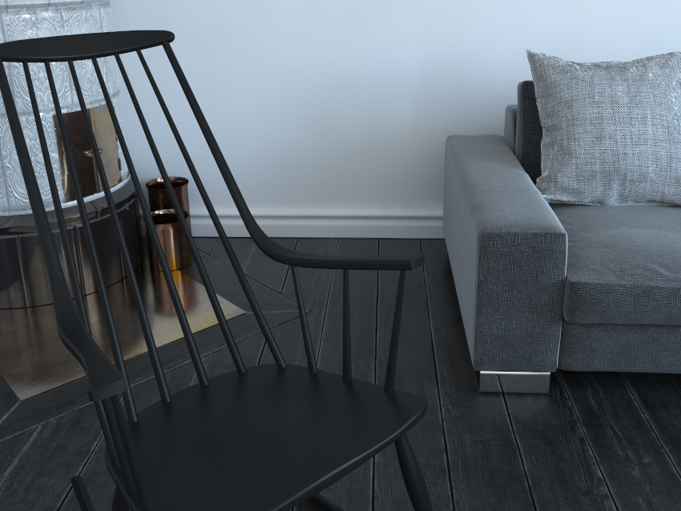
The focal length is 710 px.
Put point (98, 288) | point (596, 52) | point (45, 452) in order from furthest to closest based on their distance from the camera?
point (596, 52), point (45, 452), point (98, 288)

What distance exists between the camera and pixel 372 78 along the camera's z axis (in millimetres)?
2771

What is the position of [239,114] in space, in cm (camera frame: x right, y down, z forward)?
(-42, -58, 286)

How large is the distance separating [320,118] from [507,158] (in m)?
0.84

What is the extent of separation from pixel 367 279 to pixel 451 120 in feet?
2.43

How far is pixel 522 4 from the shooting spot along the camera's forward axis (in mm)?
2628

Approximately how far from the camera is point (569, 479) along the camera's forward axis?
1671mm

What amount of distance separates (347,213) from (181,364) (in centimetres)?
111

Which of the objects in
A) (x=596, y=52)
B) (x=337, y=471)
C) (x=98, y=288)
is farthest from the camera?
(x=596, y=52)

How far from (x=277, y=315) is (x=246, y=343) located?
19 cm

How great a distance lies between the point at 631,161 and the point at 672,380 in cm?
64

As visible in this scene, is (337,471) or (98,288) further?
(98,288)

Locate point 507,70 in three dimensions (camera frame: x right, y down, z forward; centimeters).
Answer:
(66, -73, 273)

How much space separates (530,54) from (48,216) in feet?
5.60

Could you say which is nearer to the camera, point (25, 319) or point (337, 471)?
point (337, 471)

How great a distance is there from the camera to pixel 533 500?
1625mm

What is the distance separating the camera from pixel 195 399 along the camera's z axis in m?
1.40

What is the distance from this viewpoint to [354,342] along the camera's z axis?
7.35 ft

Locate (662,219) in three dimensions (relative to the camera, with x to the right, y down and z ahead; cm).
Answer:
(95, -11, 210)

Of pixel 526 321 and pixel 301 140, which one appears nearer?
pixel 526 321

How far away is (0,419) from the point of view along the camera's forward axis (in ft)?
6.24

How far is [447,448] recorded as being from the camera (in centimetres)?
178

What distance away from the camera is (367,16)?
268 centimetres
